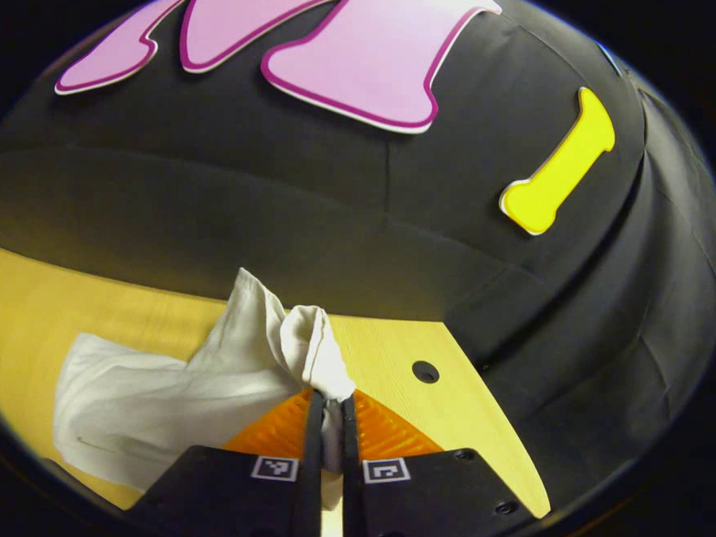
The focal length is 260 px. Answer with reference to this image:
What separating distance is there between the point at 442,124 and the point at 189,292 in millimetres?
361

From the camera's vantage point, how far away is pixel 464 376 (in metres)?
0.416

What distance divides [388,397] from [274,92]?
1.326ft

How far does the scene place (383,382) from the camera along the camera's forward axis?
0.337 m

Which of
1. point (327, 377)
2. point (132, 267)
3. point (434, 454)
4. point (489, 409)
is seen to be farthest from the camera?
point (489, 409)

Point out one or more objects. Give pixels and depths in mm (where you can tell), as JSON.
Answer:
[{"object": "white cloth trousers", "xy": [161, 401], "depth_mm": 157}, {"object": "pale wooden table", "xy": [23, 318]}]

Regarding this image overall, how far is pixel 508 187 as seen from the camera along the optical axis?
0.826 feet

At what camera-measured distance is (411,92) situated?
0.506ft

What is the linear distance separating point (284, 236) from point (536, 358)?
658mm

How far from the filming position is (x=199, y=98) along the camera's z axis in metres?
0.120

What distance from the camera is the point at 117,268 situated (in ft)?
0.739

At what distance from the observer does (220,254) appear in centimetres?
24.5

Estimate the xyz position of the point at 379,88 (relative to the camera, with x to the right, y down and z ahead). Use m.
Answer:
(0.019, -0.150, 0.148)

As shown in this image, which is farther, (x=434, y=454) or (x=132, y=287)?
(x=132, y=287)

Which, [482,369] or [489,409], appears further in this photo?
[482,369]

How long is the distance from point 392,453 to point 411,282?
11.85 inches

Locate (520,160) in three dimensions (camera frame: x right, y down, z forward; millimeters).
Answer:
(182, -135, 222)

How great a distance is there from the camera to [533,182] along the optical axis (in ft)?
0.811
